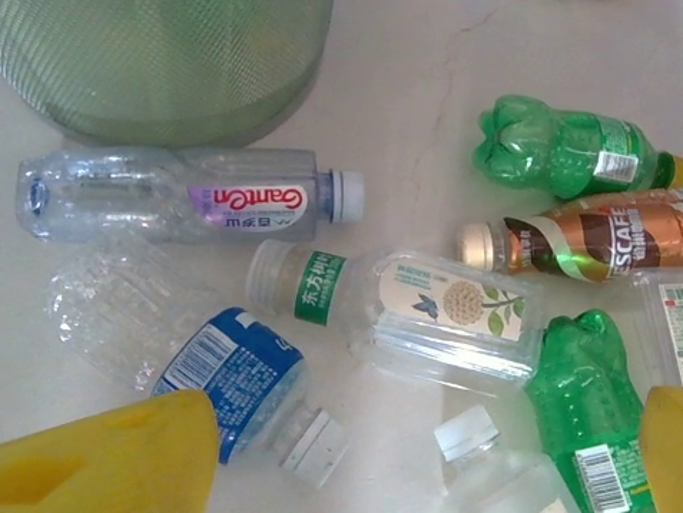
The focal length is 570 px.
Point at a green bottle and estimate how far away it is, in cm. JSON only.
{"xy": [572, 155], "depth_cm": 36.5}
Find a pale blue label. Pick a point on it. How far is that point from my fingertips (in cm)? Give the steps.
Where the fingertips would meet: at (428, 418), depth ≈ 9.4 cm
Pale blue label: at (235, 358), depth ≈ 25.6 cm
Forward = object depth − fingertip depth = 25.6 − 9.4 = 16.2 cm
Right of the fingertips ≈ -8.5 cm
Down from the fingertips ≈ 3.4 cm
Straight-line distance = √(forward² + right² + down²) = √(16.2² + (-8.5)² + 3.4²) = 18.6 cm
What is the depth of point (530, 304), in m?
0.302
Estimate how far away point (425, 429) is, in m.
0.320
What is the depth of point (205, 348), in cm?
25.6
